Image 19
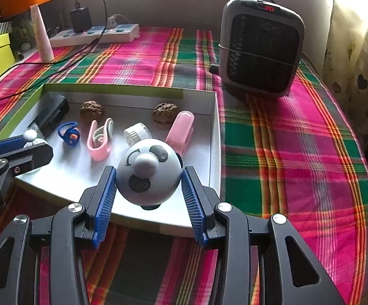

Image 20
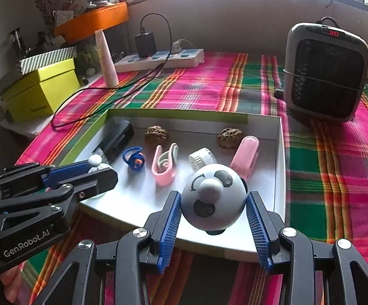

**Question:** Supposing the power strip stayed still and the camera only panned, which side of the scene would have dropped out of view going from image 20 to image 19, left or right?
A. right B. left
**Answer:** B

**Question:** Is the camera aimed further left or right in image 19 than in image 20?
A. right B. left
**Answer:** A

